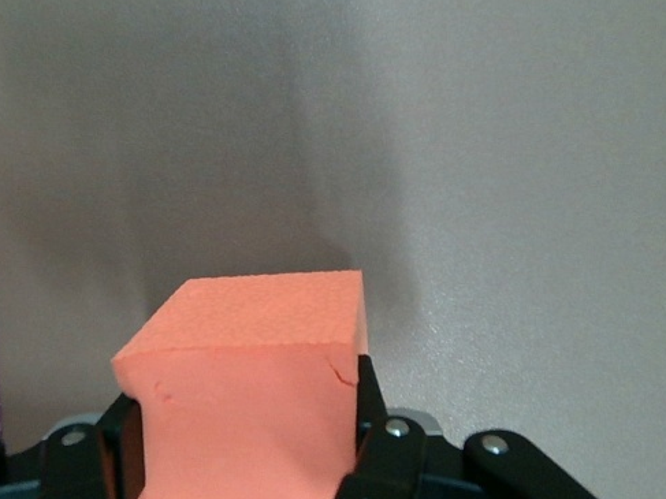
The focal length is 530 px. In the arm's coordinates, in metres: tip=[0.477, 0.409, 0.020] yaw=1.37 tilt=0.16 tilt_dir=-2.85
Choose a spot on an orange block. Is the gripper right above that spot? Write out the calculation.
Orange block: at (240, 372)
Where the gripper would land: (258, 379)
Offset right in the image: about 0.002 m
Offset up in the image: about 0.016 m
Image right, in the arm's axes = (cos(yaw), sin(yaw)) = (cos(1.37), sin(1.37)) = (0.199, 0.980)
Image up, in the arm's axes = (-sin(yaw), cos(yaw)) = (-0.980, 0.199)
Move = offset right * image right + offset up * image up = 0.002 * (0.199, 0.980) + 0.016 * (-0.980, 0.199) = (-0.015, 0.005) m
Goal = tip + move = (0.477, 0.409) + (-0.015, 0.005) = (0.462, 0.414) m
Distance to move = sqrt((-0.015)^2 + 0.005^2) = 0.016 m
Lined up (within 0.02 m)? 0.016 < 0.02, so yes
